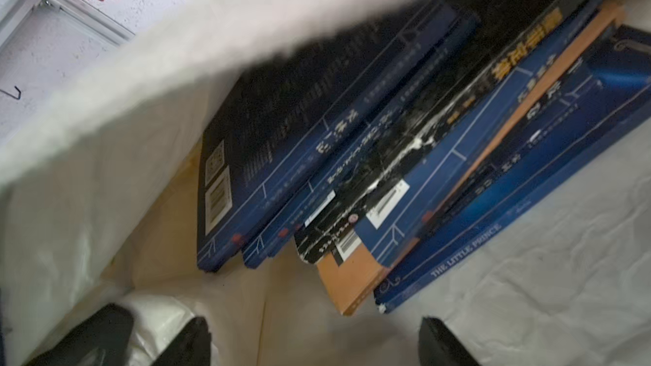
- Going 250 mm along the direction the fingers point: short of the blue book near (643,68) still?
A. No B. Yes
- A.
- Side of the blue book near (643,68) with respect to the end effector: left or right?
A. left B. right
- B.
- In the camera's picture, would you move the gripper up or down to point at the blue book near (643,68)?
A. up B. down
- A.
